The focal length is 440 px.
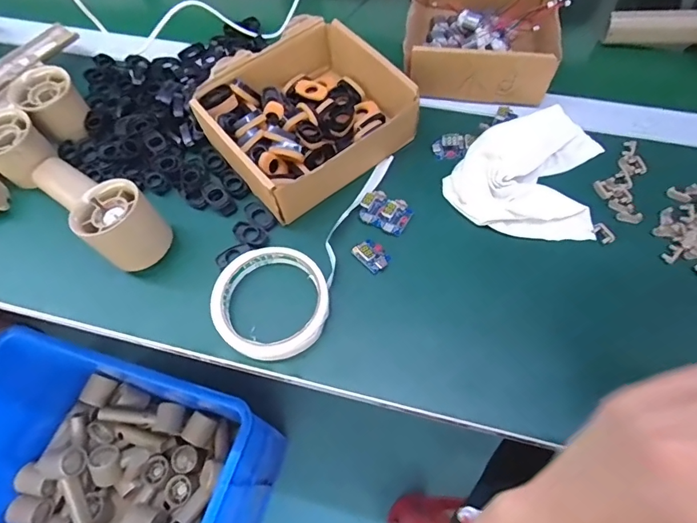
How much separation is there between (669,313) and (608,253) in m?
0.064

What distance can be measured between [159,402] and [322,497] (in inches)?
15.39

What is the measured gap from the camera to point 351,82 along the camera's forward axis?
45.5cm

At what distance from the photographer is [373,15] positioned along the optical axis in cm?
57.0

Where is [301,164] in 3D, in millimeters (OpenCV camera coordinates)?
(-44, -90, 412)

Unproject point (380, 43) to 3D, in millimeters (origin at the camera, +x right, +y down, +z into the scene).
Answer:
(43, -292, 592)

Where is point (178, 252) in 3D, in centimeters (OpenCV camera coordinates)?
(-15.6, -0.8, 41.0)

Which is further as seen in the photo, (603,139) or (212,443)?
(212,443)

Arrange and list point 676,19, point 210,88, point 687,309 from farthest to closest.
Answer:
point 676,19 > point 210,88 > point 687,309

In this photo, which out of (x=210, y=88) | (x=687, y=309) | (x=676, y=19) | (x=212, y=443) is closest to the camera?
(x=687, y=309)

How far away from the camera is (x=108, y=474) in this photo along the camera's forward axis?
0.868m

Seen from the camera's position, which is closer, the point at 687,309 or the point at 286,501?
the point at 687,309

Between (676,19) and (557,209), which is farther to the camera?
(676,19)

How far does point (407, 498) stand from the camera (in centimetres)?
87.9

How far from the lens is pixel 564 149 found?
427 mm

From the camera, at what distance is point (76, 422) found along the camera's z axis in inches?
34.88

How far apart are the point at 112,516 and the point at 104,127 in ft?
2.751

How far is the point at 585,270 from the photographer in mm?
373

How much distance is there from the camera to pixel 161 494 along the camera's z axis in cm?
91.2

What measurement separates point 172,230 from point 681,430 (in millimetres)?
396

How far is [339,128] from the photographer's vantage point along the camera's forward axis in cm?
42.9

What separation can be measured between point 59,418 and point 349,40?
2.953 feet

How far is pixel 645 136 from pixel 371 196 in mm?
277
